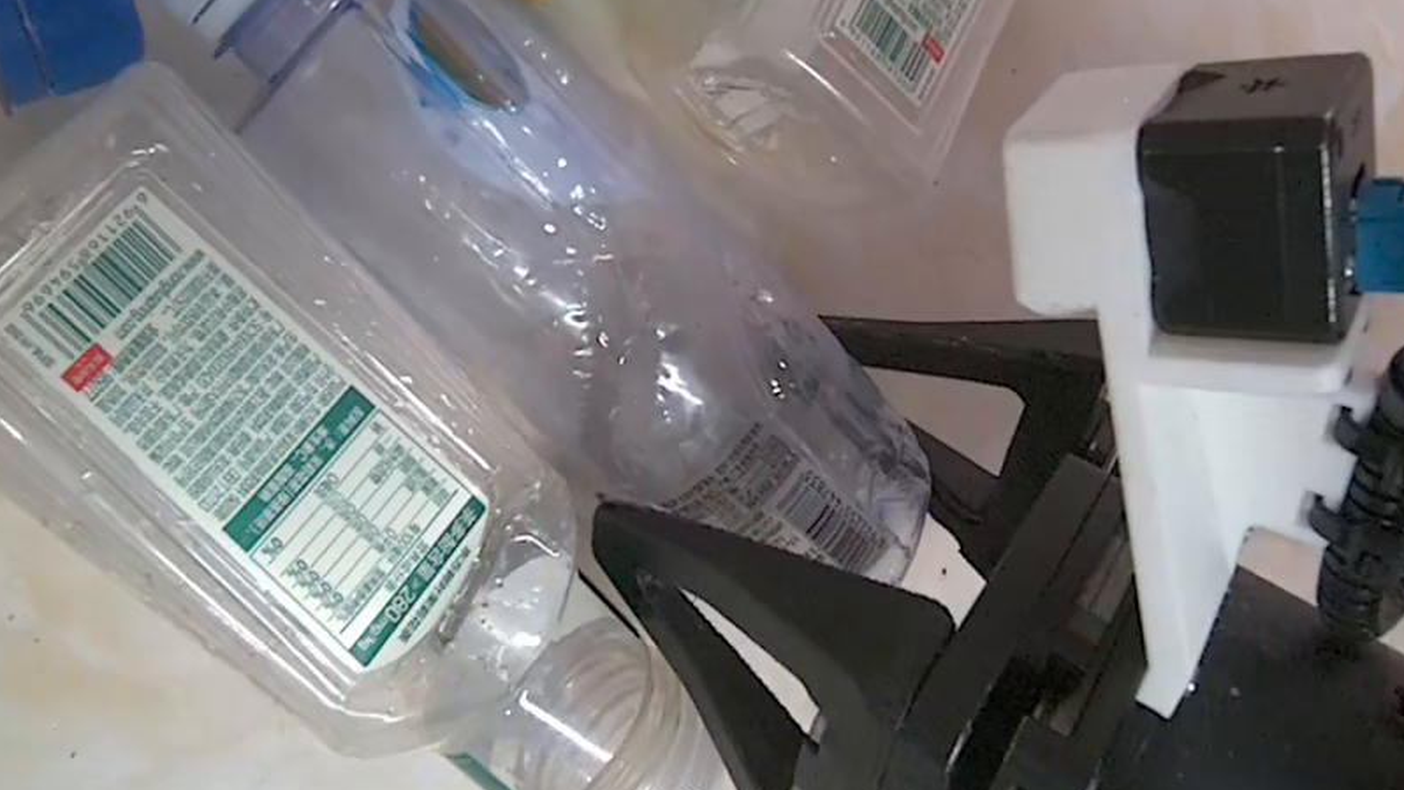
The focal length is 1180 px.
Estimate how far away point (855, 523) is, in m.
0.24
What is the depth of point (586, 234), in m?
0.22
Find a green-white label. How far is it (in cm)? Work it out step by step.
Pixel: (171, 345)
Endpoints: (68, 250), (442, 613)
Apparent size = √((442 - 68)² + (613 - 250)²) = 521 px
Physical size ≈ 7.4 cm
Depth = focal length · physical size / apparent size = 1180 · 7.4 / 521 = 16.8 cm
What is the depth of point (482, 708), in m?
0.20
